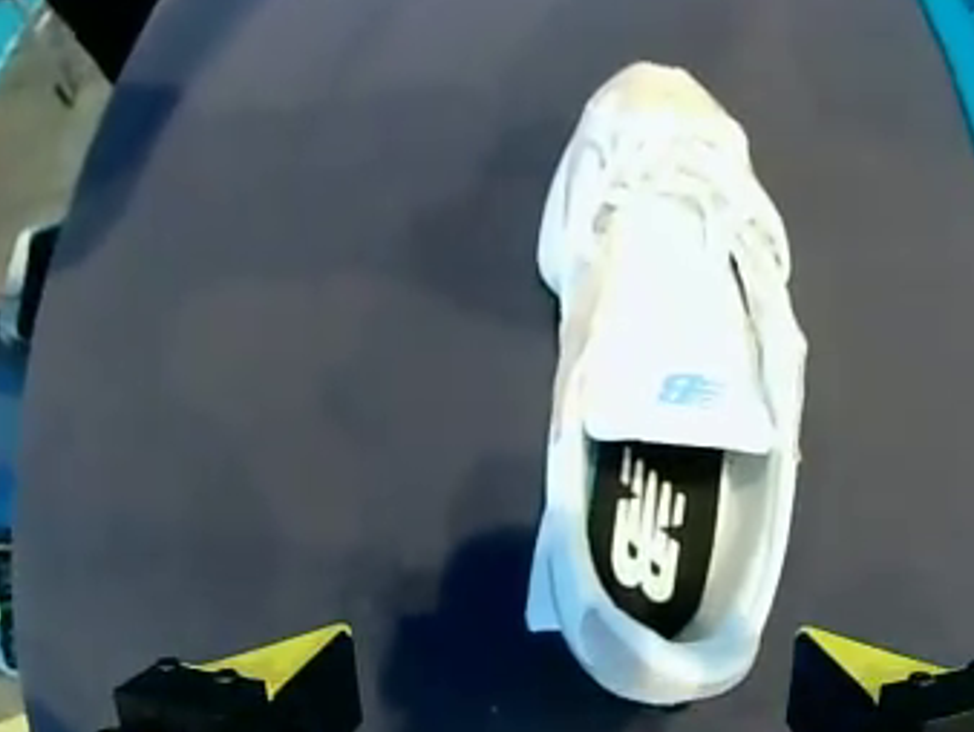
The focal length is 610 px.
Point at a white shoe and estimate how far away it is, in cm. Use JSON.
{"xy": [661, 255], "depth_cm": 20.7}
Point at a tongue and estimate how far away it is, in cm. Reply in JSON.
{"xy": [672, 373], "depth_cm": 19.0}
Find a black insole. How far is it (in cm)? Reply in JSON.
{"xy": [655, 500], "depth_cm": 24.5}
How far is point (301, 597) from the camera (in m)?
0.264
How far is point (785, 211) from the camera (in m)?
0.315
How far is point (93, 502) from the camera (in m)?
0.262
